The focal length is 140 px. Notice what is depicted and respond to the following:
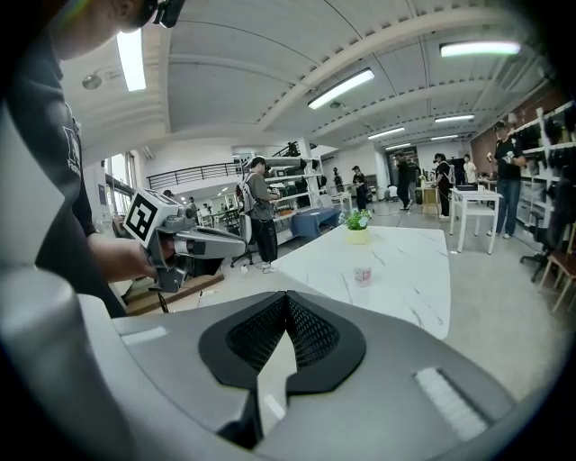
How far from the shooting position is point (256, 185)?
176.5 centimetres

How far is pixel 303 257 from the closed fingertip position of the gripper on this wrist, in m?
0.583

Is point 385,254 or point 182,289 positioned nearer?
point 385,254

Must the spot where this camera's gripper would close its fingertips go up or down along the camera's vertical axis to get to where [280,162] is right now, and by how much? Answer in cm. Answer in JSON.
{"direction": "up", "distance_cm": 139.9}

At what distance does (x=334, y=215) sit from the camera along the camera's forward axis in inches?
98.79

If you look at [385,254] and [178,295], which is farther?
[178,295]

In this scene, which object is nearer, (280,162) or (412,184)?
(280,162)

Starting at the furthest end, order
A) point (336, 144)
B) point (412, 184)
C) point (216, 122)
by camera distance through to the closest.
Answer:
point (336, 144), point (412, 184), point (216, 122)

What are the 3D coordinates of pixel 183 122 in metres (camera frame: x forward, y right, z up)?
(1.739, -1.938, 1.880)

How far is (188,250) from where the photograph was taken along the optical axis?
167mm

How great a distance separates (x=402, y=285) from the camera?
32.3cm

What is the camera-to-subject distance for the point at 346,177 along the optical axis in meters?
5.549

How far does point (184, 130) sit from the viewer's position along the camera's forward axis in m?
1.836

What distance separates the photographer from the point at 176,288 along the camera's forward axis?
168mm

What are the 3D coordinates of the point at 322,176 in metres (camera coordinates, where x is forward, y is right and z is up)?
(3.434, 0.887, 1.293)

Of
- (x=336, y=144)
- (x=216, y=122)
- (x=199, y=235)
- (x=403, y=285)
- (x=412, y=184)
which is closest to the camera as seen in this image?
(x=199, y=235)

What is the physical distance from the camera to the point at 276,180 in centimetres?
275.6

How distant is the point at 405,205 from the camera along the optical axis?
3578mm

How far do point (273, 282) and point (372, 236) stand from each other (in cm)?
141.4

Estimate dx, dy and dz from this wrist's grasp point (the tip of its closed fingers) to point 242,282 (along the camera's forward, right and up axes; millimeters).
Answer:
(1727, -672, -785)

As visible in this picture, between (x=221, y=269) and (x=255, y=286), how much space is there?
100.1 centimetres

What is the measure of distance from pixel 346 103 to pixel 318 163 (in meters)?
1.628

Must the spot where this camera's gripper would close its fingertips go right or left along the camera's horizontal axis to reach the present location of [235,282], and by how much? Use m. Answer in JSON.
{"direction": "left", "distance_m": 0.795}

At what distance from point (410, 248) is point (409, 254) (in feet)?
0.204

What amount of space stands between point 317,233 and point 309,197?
7.353ft

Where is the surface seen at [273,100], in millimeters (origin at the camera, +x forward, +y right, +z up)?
(2026, -303, 2352)

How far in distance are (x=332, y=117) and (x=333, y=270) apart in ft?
13.373
